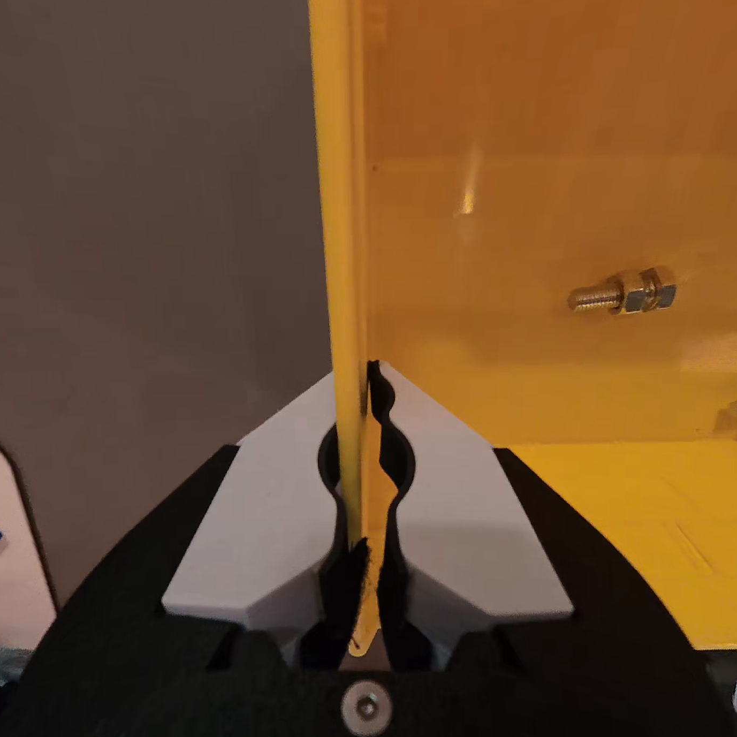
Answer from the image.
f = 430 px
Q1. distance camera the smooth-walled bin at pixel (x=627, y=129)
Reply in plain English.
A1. Looks like 16.3 centimeters.

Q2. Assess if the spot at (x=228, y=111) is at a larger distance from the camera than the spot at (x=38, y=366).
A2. No.

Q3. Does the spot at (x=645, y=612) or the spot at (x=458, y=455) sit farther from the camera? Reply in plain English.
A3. The spot at (x=458, y=455) lies farther out.

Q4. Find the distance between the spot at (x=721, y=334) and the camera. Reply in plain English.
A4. 19.8 centimeters or so.

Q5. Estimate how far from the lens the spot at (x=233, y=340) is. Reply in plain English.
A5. Its depth is about 20.2 centimeters.

